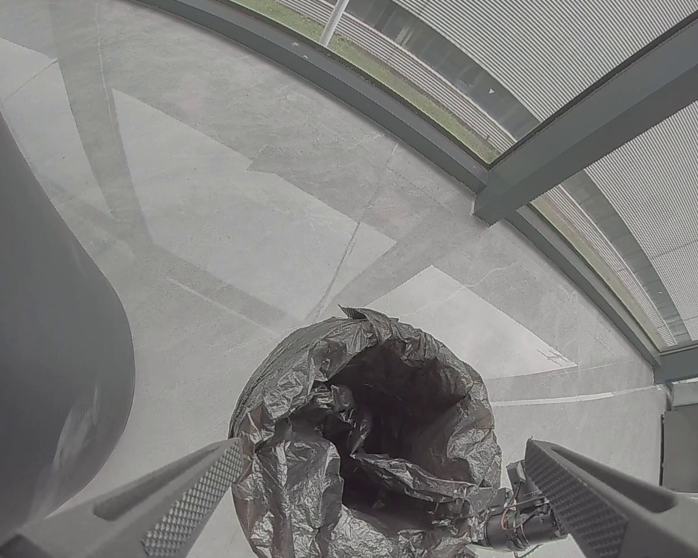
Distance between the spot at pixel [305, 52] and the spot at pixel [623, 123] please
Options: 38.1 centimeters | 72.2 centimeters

72.2 centimeters

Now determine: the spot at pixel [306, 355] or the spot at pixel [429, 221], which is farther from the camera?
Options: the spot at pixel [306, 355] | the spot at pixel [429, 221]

the spot at pixel [429, 221]

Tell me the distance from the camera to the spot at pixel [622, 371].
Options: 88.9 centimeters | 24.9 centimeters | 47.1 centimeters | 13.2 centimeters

88.9 centimeters

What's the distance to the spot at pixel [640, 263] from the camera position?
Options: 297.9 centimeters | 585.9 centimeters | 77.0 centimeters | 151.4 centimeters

77.0 centimeters

